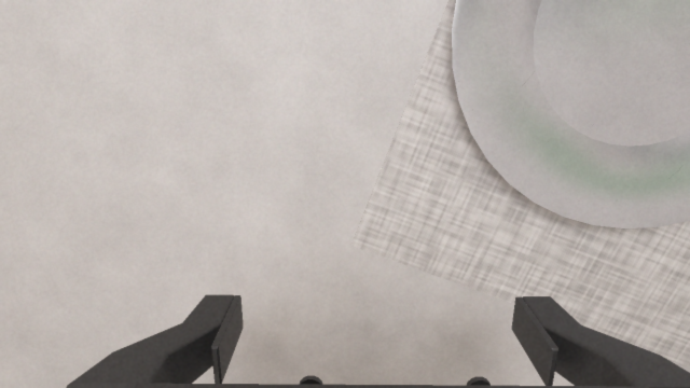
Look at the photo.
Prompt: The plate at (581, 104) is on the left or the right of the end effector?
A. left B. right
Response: B

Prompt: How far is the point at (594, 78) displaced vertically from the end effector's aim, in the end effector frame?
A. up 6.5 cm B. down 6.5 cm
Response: A

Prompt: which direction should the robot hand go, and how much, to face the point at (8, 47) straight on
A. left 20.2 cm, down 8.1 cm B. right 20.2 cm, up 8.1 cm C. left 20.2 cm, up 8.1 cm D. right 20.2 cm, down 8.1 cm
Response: C

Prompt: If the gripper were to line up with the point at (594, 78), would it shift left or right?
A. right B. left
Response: A

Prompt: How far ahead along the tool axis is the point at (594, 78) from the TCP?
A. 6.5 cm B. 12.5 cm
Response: B

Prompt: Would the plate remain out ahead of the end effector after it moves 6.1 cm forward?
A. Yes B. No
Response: A

